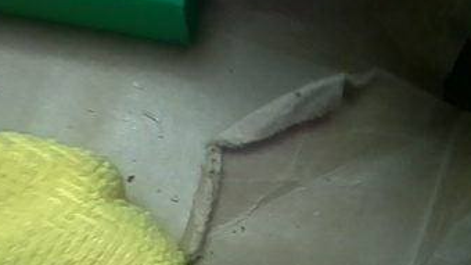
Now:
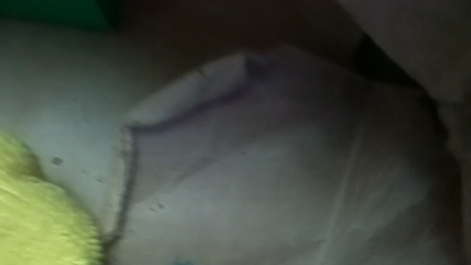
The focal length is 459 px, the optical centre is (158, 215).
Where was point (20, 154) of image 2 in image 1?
[111, 177]
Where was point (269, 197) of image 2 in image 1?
[352, 223]
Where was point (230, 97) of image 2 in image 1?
[318, 121]
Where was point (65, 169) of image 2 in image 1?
[140, 188]
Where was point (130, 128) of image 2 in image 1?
[220, 148]
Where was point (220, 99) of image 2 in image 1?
[309, 122]
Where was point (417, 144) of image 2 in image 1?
out of view
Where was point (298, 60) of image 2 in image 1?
[388, 84]
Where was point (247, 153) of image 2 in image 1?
[331, 177]
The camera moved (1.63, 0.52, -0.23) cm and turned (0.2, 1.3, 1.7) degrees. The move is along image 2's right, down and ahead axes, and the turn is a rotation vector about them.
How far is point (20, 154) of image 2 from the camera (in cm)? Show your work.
Match in image 1: (111, 177)
Lens distortion: small
With the camera's turn undone = (111, 177) rotated by (-0.2, -1.3, -1.7) degrees = (99, 180)
Disparity in x = 99 - 20 = 79 px
Pixels from centre = 99 - 158 = -59 px
Depth = (focal length · move right - pixels from centre · move ahead) / disparity = (459 · 1.63 - (-59) · (-0.23)) / 79 = (748.17 - 13.57) / 79 = 734.6 / 79 = 9.3 cm
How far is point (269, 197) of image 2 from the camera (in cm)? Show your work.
Match in image 1: (352, 223)
Lens distortion: small
With the camera's turn undone = (352, 223) rotated by (-0.2, -1.3, -1.7) degrees = (340, 219)
Disparity in x = 340 - 269 = 71 px
Pixels from centre = 340 - 158 = 182 px
Depth = (focal length · move right - pixels from centre · move ahead) / disparity = (459 · 1.63 - 182 · (-0.23)) / 71 = (748.17 - (-41.86)) / 71 = 790.03 / 71 = 11.1 cm
